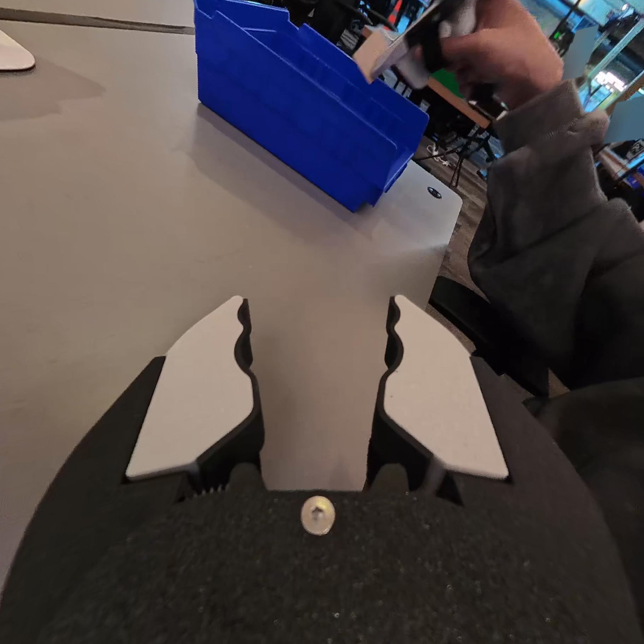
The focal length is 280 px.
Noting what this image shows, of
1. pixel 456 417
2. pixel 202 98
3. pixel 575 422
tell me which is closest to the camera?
pixel 456 417

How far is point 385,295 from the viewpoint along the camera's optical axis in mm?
330

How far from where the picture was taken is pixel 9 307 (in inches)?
6.86

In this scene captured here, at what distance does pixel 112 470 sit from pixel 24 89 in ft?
1.346

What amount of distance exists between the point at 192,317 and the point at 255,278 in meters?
0.070

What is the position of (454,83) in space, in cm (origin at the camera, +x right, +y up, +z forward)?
(62.8, 112.9, 132.8)

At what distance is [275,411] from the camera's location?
208mm

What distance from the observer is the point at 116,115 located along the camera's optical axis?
30.4 cm

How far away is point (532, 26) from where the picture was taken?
297mm

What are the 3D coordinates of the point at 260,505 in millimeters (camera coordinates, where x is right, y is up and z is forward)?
(-11, -32, 51)

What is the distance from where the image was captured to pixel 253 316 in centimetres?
24.3

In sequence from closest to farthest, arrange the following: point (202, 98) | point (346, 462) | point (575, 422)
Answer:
point (346, 462), point (575, 422), point (202, 98)

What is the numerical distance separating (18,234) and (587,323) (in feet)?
1.768

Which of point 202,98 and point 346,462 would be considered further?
point 202,98

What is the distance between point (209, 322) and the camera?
0.105m

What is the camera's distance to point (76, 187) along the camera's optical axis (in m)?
0.238

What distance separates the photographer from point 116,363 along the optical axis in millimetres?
182

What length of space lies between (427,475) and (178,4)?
858mm

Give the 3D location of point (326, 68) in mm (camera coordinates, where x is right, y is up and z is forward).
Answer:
(7, 412, 455)

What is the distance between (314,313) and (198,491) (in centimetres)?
21.4

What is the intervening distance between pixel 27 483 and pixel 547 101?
20.60 inches

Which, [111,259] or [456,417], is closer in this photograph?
[456,417]

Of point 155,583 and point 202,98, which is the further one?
point 202,98
